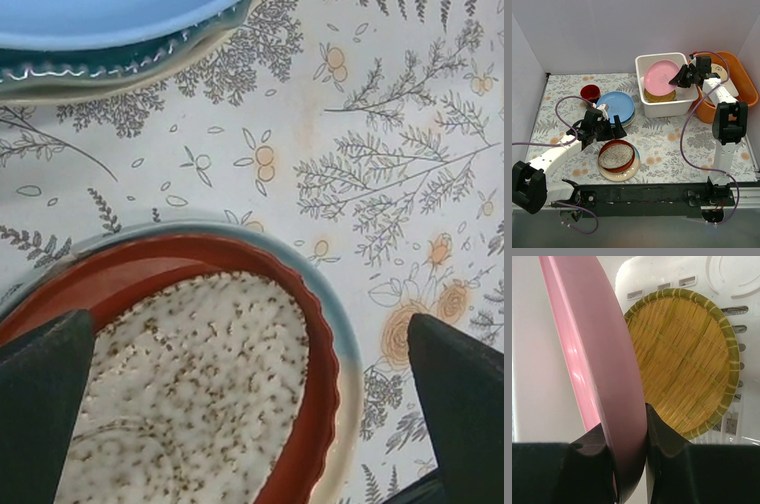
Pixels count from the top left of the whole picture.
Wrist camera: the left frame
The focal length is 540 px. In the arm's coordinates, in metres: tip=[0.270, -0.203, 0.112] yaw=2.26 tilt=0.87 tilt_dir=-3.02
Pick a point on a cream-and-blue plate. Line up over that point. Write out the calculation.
Cream-and-blue plate: pixel (349, 404)
Spot straight below the gripper: (150, 277)
Offset right in the picture: about 0.112 m
Offset up in the picture: about -0.082 m
Picture right, in the arm's axes = (cos(yaw), sin(yaw)) = (cos(2.26), sin(2.26)) = (-0.636, 0.772)
Picture up, in the arm's axes = (-sin(yaw), cos(yaw)) = (-0.772, -0.636)
Move = offset right * picture right + offset up * picture up = 0.112 * (-0.636, 0.772) + (-0.082) * (-0.772, -0.636) = (-0.008, 0.139) m
Target = tip + move = (0.270, -0.203) + (-0.008, 0.139) = (0.262, -0.064) m
Length of the move = sqrt((-0.008)^2 + 0.139^2) = 0.139 m
Already lined up (within 0.02 m)? 0.139 >= 0.02, so no
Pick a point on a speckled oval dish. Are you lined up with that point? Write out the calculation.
Speckled oval dish: pixel (183, 434)
Spot straight below the gripper: (150, 277)
Offset right in the picture: about 0.015 m
Offset up in the picture: about -0.072 m
Picture right, in the arm's axes = (cos(yaw), sin(yaw)) = (cos(2.26), sin(2.26)) = (-0.636, 0.772)
Picture up, in the arm's axes = (-sin(yaw), cos(yaw)) = (-0.772, -0.636)
Move = offset right * picture right + offset up * picture up = 0.015 * (-0.636, 0.772) + (-0.072) * (-0.772, -0.636) = (0.046, 0.057) m
Target = tip + move = (0.270, -0.203) + (0.046, 0.057) = (0.316, -0.146) m
Length of the move = sqrt(0.046^2 + 0.057^2) = 0.073 m
Lined up (within 0.02 m)? 0.073 >= 0.02, so no
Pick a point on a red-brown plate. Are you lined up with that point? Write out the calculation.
Red-brown plate: pixel (299, 475)
Spot straight below the gripper: (150, 277)
Offset right in the picture: about 0.072 m
Offset up in the picture: about -0.106 m
Picture right, in the arm's axes = (cos(yaw), sin(yaw)) = (cos(2.26), sin(2.26)) = (-0.636, 0.772)
Picture up, in the arm's axes = (-sin(yaw), cos(yaw)) = (-0.772, -0.636)
Move = offset right * picture right + offset up * picture up = 0.072 * (-0.636, 0.772) + (-0.106) * (-0.772, -0.636) = (0.036, 0.123) m
Target = tip + move = (0.270, -0.203) + (0.036, 0.123) = (0.306, -0.080) m
Length of the move = sqrt(0.036^2 + 0.123^2) = 0.128 m
Lined up (within 0.02 m)? 0.128 >= 0.02, so no
